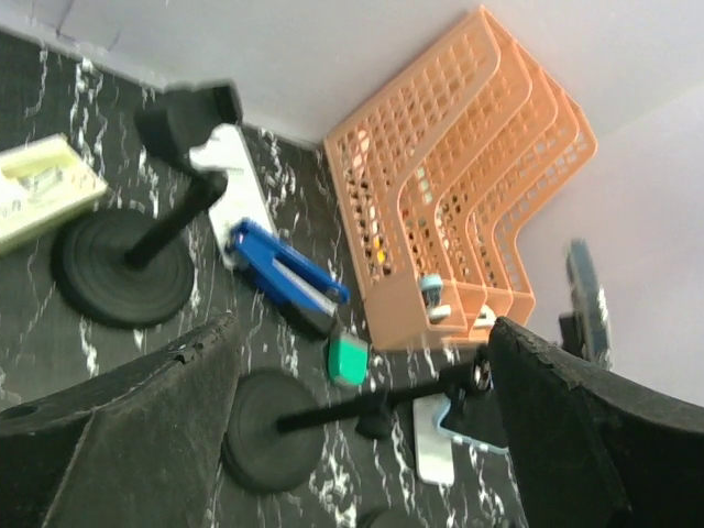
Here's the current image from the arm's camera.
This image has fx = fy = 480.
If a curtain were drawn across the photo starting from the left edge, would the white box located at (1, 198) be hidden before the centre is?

yes

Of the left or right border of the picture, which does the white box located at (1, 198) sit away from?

right

